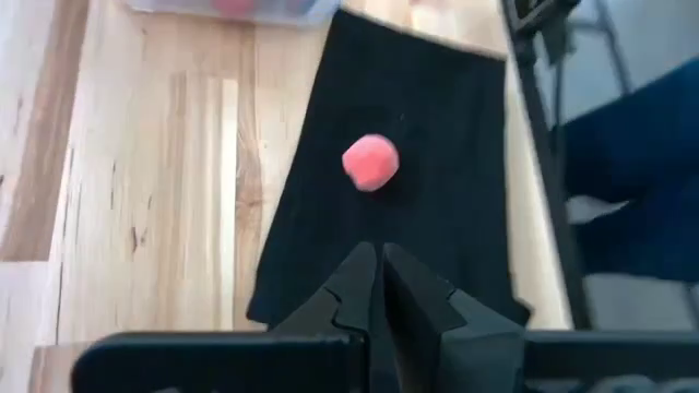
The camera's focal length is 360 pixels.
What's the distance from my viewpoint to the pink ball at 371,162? Approximately 8.2 inches.
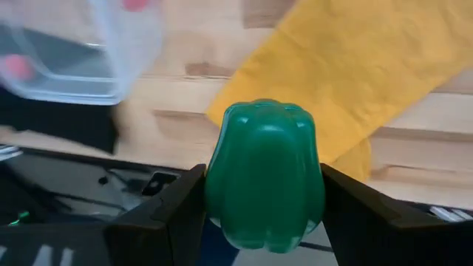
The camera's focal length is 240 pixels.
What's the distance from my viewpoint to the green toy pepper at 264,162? Approximately 3.0 inches.
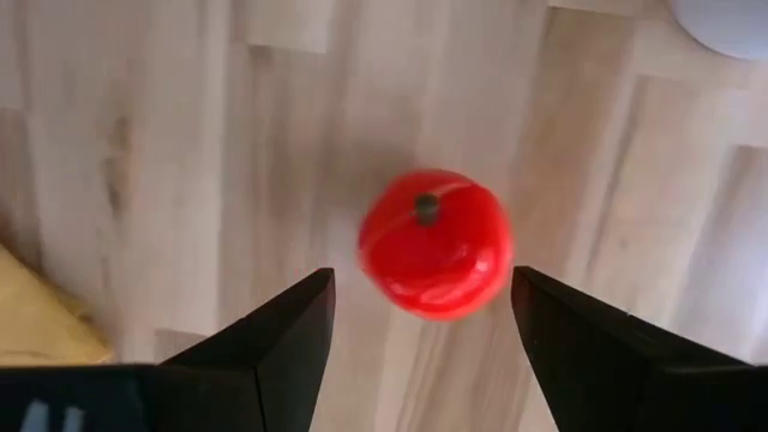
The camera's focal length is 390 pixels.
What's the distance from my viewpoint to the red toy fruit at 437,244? Approximately 5.1 inches.
